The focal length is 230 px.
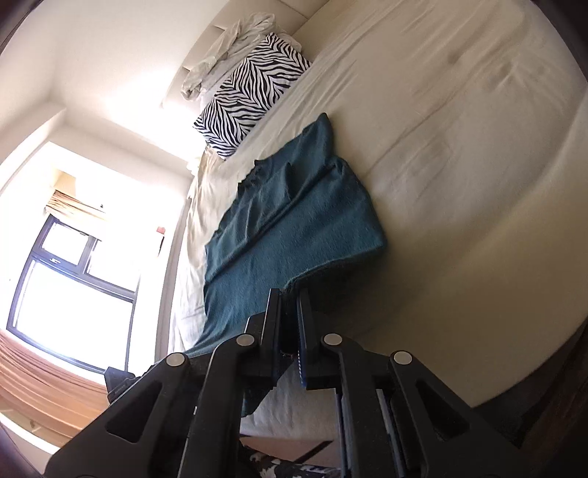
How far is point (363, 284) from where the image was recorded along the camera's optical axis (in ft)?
0.90

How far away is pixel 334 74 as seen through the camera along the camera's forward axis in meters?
0.51

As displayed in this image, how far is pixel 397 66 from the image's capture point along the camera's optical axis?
1.063ft

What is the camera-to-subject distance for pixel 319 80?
556 mm

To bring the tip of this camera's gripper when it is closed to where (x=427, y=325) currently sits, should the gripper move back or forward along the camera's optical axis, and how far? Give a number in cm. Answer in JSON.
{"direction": "forward", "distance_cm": 6.3}

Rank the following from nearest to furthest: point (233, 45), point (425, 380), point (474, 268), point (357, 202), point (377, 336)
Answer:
point (425, 380) → point (474, 268) → point (377, 336) → point (357, 202) → point (233, 45)

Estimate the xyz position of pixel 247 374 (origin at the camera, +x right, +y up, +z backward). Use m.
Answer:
(-0.014, -0.046, -0.065)

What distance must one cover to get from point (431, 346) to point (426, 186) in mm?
185

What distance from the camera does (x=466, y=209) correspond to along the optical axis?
190mm

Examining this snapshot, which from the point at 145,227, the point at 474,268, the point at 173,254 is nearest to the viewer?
the point at 474,268

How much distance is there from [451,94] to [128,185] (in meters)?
2.89

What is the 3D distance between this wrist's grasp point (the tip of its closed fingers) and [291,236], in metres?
0.28

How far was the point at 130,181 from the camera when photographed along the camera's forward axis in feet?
6.88

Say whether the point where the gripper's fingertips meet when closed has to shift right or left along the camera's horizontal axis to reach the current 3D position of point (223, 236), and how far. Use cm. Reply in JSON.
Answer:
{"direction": "left", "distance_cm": 19.1}

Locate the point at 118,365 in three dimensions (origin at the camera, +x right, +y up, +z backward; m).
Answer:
(-2.000, -1.509, -1.784)

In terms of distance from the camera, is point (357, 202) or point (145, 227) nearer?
point (357, 202)

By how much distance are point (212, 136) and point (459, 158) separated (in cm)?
109.3

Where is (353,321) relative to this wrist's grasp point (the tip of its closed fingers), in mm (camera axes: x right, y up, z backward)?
(81, -70, -136)

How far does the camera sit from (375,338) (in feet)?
0.77

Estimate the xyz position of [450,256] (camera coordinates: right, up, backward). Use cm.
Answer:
(17.0, -2.0, -19.5)

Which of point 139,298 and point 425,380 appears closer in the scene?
point 425,380

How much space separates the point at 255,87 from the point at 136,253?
2786 millimetres

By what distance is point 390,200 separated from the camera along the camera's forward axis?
0.913 ft

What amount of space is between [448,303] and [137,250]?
3328 millimetres

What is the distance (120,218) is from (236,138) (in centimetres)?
252.4

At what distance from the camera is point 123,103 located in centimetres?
167.6

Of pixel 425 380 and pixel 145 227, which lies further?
pixel 145 227
